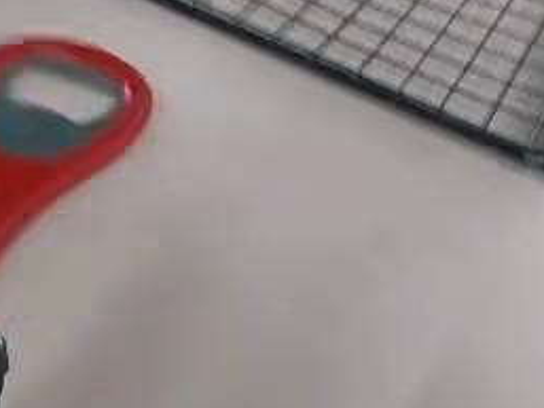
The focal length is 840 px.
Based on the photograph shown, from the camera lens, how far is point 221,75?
0.719 ft

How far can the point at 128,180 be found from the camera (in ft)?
0.61

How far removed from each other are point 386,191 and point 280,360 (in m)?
0.06

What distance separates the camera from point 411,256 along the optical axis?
18.6 cm

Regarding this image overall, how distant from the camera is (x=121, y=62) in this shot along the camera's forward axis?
8.16 inches

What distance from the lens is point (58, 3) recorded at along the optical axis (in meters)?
0.23

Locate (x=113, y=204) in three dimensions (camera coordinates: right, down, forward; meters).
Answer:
(-0.034, 0.000, 0.180)

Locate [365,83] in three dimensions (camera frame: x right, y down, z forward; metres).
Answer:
(0.024, -0.031, 0.226)

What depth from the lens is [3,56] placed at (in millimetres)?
202

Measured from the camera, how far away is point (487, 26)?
0.26 meters

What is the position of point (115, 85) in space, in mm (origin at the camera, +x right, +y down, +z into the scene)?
(-38, -29, 205)

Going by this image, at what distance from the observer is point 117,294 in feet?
0.53

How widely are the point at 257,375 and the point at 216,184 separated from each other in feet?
0.17

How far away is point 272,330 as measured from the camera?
16.3 centimetres

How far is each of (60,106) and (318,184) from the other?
64 millimetres
